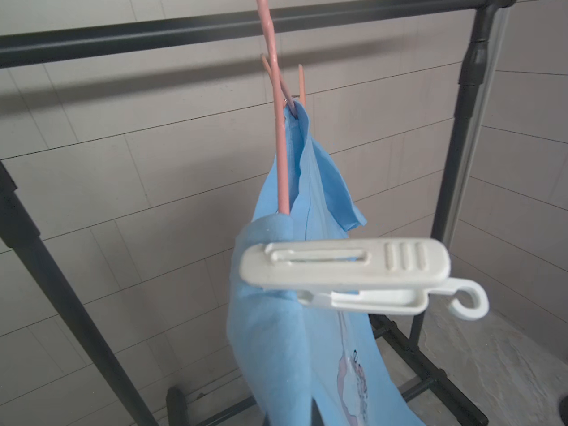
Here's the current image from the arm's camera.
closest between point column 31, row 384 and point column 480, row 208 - point column 31, row 384
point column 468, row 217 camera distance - 34.1 inches
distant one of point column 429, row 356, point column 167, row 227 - point column 429, row 356
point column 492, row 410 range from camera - 23.5 inches
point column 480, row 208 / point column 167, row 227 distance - 32.0 inches
